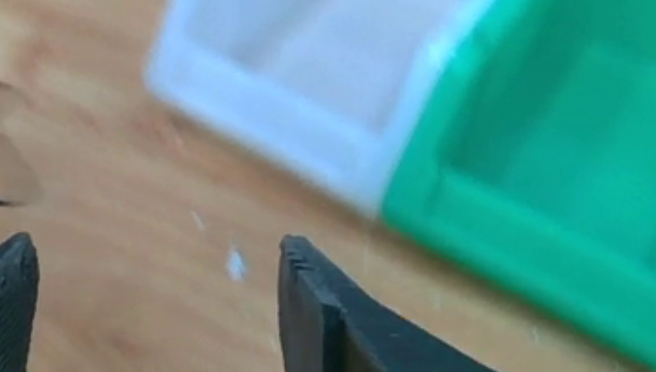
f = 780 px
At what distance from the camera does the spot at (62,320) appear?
306 millimetres
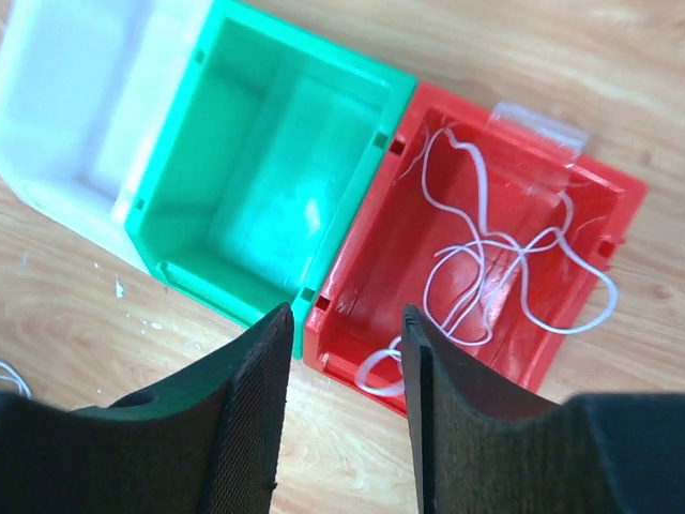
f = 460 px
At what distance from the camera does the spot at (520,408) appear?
38 millimetres
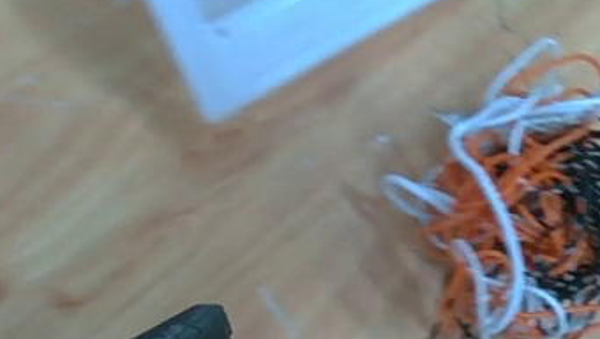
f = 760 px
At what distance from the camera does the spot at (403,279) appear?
264 millimetres
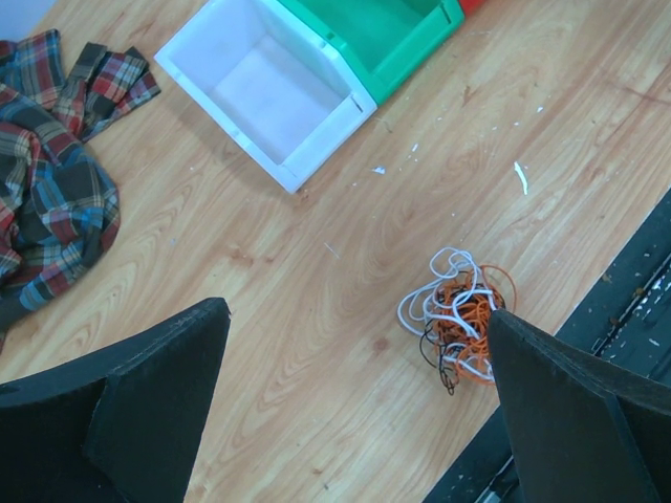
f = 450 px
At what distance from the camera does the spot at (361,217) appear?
452 millimetres
